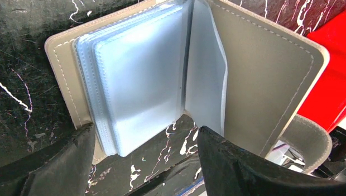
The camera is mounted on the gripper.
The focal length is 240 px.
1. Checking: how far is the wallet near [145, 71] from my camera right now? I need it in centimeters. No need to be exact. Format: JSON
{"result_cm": 13}
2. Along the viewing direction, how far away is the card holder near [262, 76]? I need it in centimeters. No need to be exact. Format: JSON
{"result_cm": 12}
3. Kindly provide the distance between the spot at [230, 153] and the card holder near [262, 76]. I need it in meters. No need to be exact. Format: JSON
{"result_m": 0.04}
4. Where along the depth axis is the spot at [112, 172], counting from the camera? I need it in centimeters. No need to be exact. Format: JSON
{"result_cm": 20}
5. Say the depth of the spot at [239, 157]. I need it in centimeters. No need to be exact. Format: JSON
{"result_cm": 9}
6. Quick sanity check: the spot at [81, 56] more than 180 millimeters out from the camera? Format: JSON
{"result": false}
